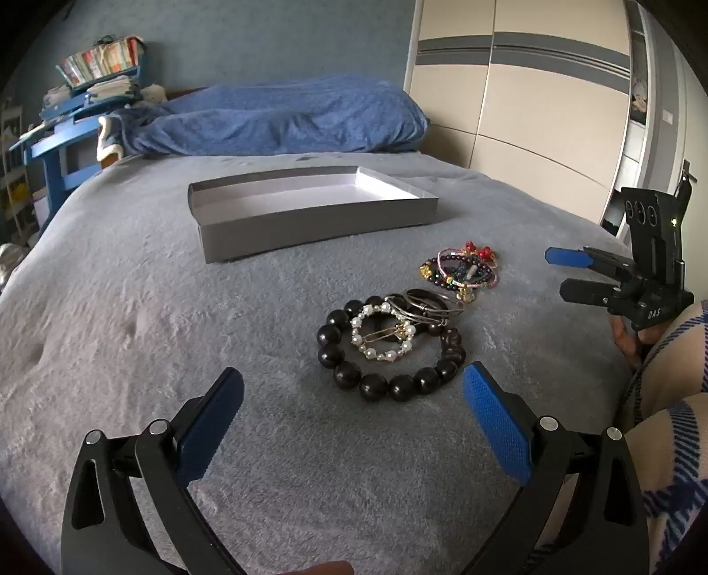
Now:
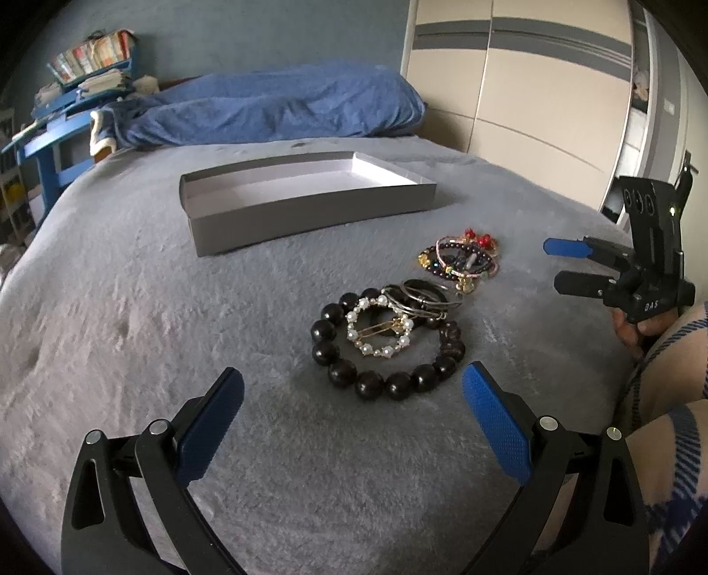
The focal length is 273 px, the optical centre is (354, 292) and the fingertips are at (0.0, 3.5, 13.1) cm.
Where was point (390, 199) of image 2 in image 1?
[393, 212]
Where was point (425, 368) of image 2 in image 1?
[427, 371]
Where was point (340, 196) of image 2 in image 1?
[345, 208]
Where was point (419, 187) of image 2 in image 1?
[421, 201]
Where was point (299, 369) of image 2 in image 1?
[305, 371]
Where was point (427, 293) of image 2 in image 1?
[429, 302]
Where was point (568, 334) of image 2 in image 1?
[568, 342]
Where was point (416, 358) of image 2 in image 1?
[418, 363]
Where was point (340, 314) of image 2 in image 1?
[345, 319]
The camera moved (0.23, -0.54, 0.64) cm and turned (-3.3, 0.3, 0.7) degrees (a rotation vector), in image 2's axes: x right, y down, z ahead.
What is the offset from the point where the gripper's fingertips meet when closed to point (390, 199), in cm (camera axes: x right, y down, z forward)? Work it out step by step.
Match in image 1: (393, 212)
Lens distortion: small
With the camera's turn undone = (393, 212) rotated by (3.3, -0.3, -0.7) degrees = (391, 194)
Shift in y = 194 - 199 = -5 px, too small to triangulate
Depth ≈ 28.8 cm
Right of the camera ≈ 4.0 cm
Down from the camera ≈ -10.3 cm
Offset = (right, down, depth) - fingertips = (4.0, -10.3, 28.8) - (0.0, 3.5, 13.1) = (4.0, -13.8, 15.7) cm
Between the fingers? no
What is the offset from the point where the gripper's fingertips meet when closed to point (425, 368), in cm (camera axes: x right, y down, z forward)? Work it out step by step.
Match in image 1: (427, 371)
Lens distortion: small
With the camera's turn undone = (427, 371) rotated by (3.3, -0.3, -0.7) degrees = (425, 353)
Shift in y = 353 - 368 = -15 px
Pixels from centre = 353 - 292 = 61 px
Depth = (focal length · move down - pixels from centre · move ahead) / shift = (273 · (-0.54) - 61 · 0.64) / (-15) = (-147.42 - 39.04) / (-15) = -186.46 / (-15) = 12.4 cm
Right of the camera ≈ 3.4 cm
Down from the camera ≈ 3.6 cm
Offset = (right, down, depth) - fingertips = (3.4, 3.6, 12.4) - (0.0, 3.5, 13.1) = (3.4, 0.1, -0.7) cm
Between the fingers? maybe
